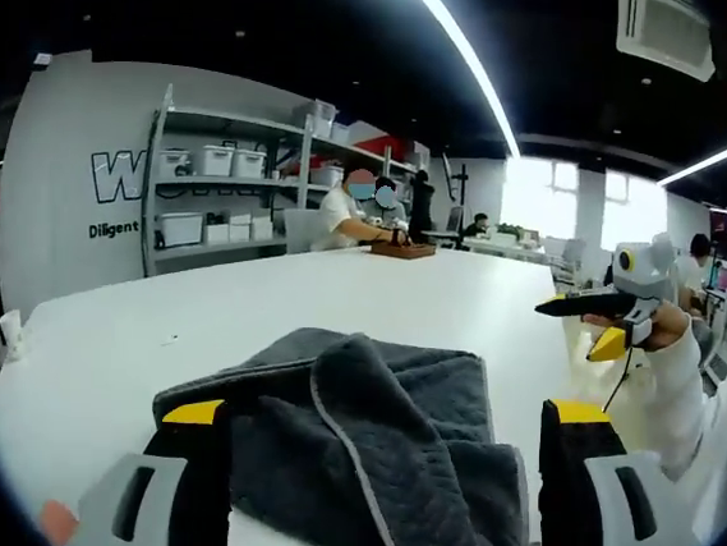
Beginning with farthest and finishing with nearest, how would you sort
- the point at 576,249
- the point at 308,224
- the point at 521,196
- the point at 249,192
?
the point at 521,196 → the point at 576,249 → the point at 249,192 → the point at 308,224

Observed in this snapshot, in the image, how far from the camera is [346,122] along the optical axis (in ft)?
12.85

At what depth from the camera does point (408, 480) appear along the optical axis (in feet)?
0.48

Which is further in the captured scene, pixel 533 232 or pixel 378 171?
pixel 378 171

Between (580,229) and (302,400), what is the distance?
21.315 ft

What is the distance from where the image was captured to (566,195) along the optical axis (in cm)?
462.9

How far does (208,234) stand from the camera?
7.117 ft

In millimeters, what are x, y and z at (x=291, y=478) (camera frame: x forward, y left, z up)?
(160, 59, -158)

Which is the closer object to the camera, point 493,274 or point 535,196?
point 493,274

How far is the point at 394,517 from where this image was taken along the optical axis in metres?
0.12

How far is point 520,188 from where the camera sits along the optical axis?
538.9 cm

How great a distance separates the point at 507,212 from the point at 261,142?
5484 mm

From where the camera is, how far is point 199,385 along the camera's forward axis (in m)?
0.21

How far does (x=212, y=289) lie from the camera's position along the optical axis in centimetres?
69.2

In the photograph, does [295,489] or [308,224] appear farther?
[308,224]

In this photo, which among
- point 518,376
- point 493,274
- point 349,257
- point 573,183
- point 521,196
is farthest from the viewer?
point 521,196

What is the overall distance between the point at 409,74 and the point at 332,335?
3.45m

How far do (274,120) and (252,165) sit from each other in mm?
1148

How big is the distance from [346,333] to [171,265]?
2.47 metres

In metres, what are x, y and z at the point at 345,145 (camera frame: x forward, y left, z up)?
(3.023, 0.234, 1.549)

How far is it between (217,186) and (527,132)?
5.28 metres

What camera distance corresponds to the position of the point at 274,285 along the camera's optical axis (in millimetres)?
768

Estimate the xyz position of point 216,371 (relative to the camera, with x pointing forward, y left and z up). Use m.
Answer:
(0.323, 0.210, -0.135)
